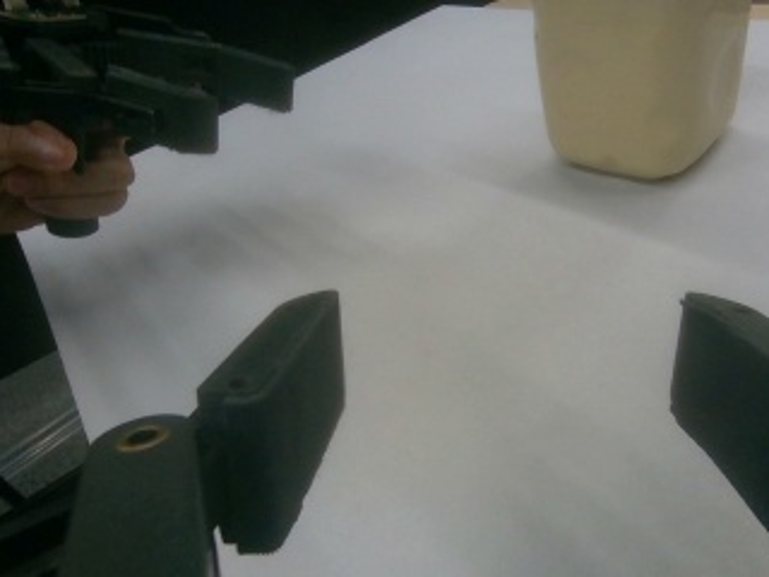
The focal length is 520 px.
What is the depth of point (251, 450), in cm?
6.7
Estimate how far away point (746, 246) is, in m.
0.22
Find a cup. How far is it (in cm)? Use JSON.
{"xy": [640, 80], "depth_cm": 23.2}
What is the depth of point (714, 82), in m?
0.24
